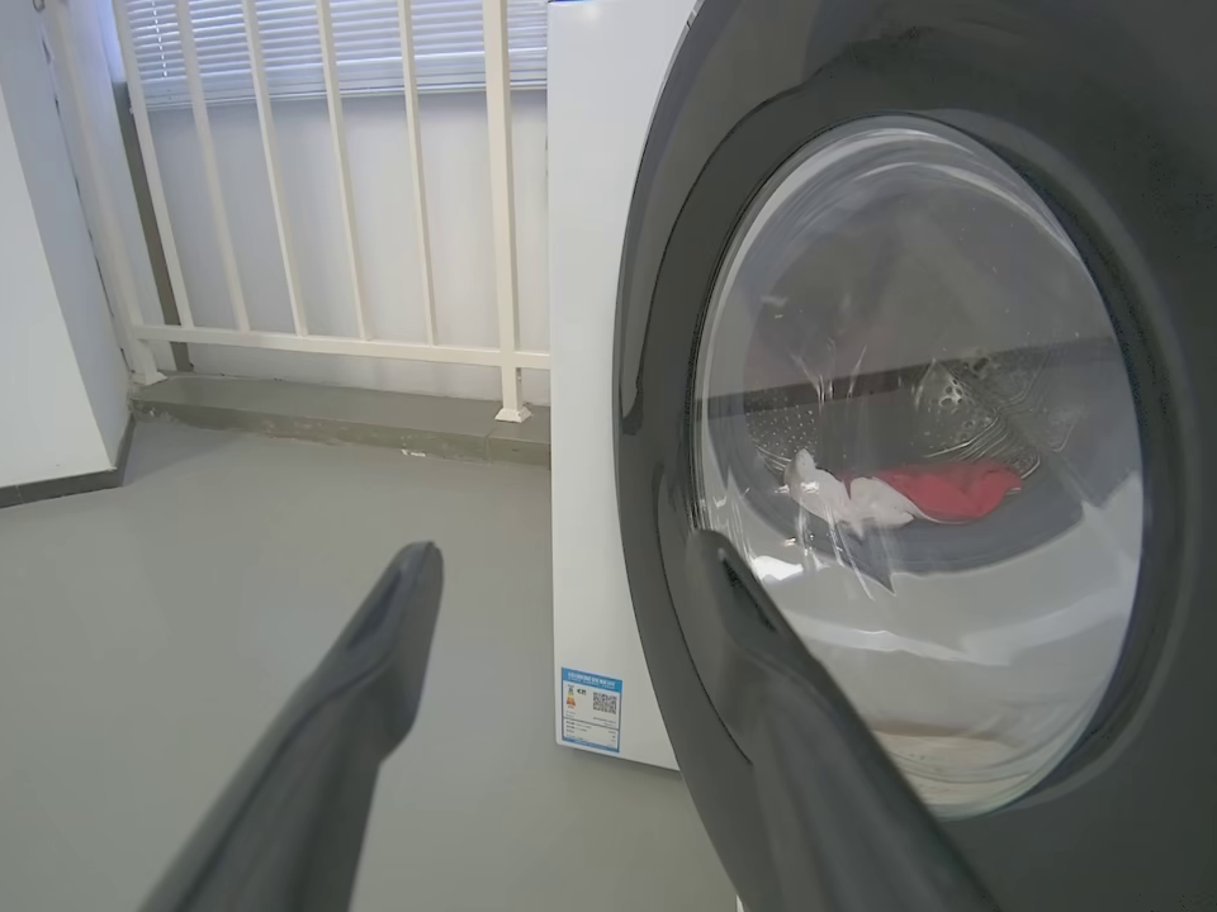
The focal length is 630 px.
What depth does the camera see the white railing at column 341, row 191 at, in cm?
114.8 cm
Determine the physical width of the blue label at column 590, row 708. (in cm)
6.3 cm
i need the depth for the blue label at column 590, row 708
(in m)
0.627 m
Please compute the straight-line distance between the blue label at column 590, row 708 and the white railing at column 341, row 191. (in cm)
99.7 cm
